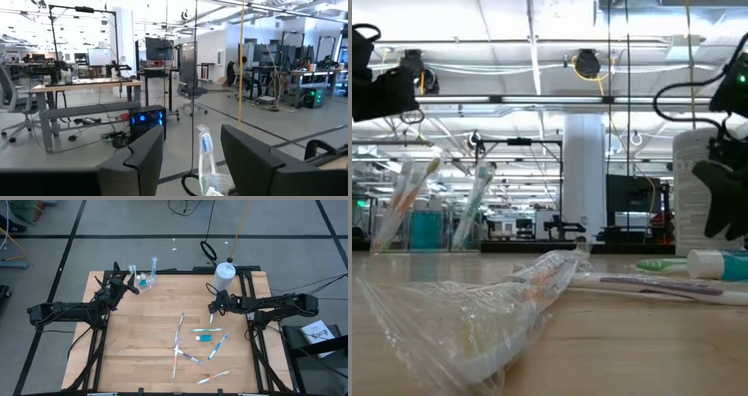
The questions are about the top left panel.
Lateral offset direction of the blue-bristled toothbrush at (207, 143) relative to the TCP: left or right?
Right.
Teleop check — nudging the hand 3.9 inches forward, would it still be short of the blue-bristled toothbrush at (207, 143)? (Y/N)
Y.
